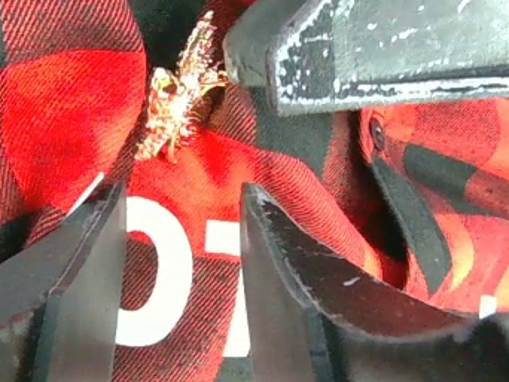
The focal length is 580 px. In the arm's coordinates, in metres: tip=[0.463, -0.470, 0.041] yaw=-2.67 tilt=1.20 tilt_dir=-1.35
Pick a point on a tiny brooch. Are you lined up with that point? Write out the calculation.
Tiny brooch: pixel (176, 92)
Going straight down, the gripper lands at: (155, 202)
Offset right in the picture ~ -0.002 m
Offset up in the picture ~ 0.028 m
Picture right, in the arm's axes = (cos(yaw), sin(yaw)) = (cos(-2.67), sin(-2.67)) = (-0.891, -0.454)
Picture up, in the arm's axes = (-sin(yaw), cos(yaw)) = (0.454, -0.891)
Move = offset right * picture right + offset up * picture up = -0.002 * (-0.891, -0.454) + 0.028 * (0.454, -0.891) = (0.014, -0.024) m
New position = tip + move = (0.463, -0.470) + (0.014, -0.024) = (0.477, -0.494) m
Length of the move = sqrt(0.014**2 + (-0.024)**2) = 0.028 m
Lined up (within 0.02 m)? 0.028 >= 0.02, so no
